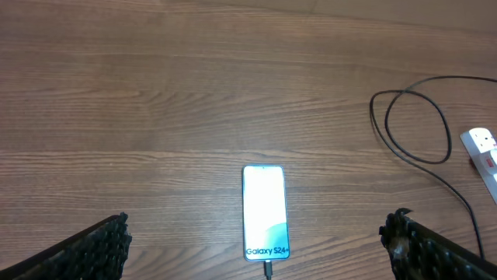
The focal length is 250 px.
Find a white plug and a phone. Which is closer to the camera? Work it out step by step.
White plug: pixel (478, 141), depth ≈ 55.7 cm
Phone: pixel (266, 236), depth ≈ 41.9 cm
Comparison: 41.9 < 55.7
Answer: phone
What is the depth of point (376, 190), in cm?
49.6
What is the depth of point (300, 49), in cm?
59.7
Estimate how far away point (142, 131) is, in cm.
45.4
